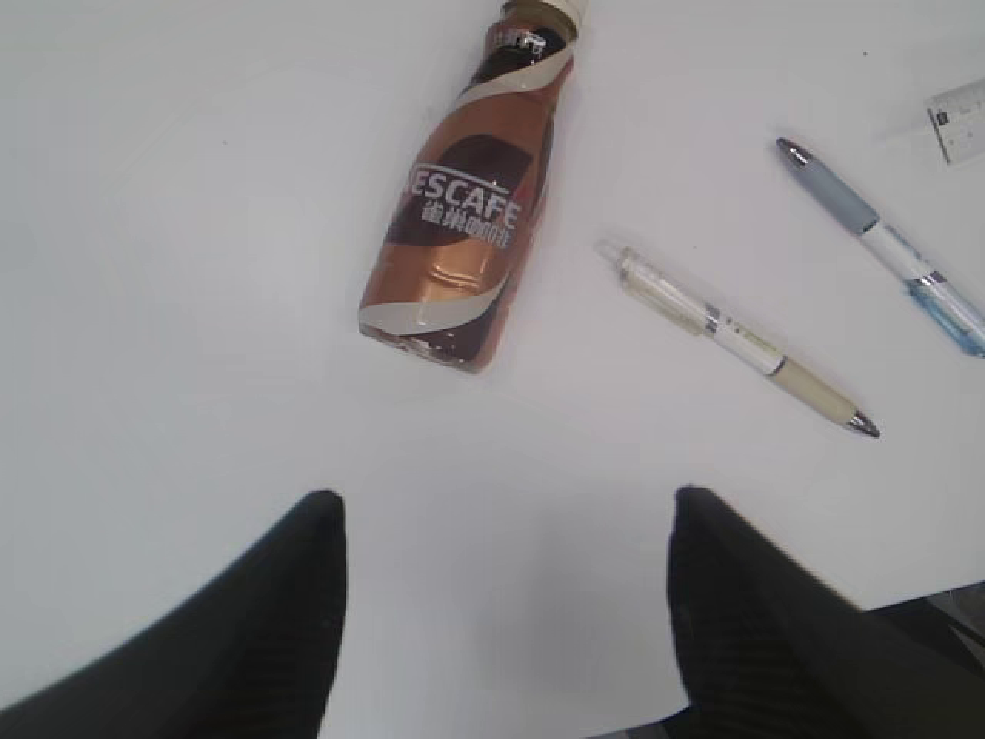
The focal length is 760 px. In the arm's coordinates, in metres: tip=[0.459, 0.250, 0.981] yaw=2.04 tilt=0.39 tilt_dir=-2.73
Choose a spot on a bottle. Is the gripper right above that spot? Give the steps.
Bottle: at (453, 257)
Going straight down, the gripper lands at: (489, 423)
Error right in the image ≈ -0.015 m
Error up in the image ≈ 0.068 m
Image right, in the arm's axes = (cos(yaw), sin(yaw)) = (cos(2.04), sin(2.04)) = (-0.452, 0.892)
Image up, in the arm's axes = (-sin(yaw), cos(yaw)) = (-0.892, -0.452)
Move = error right * image right + error up * image up = -0.015 * (-0.452, 0.892) + 0.068 * (-0.892, -0.452) = (-0.054, -0.044) m
New position = tip + move = (0.459, 0.250) + (-0.054, -0.044) = (0.405, 0.206) m
Length of the move = sqrt((-0.054)^2 + (-0.044)^2) = 0.070 m
Lined up (within 0.02 m)? 0.070 >= 0.02, so no
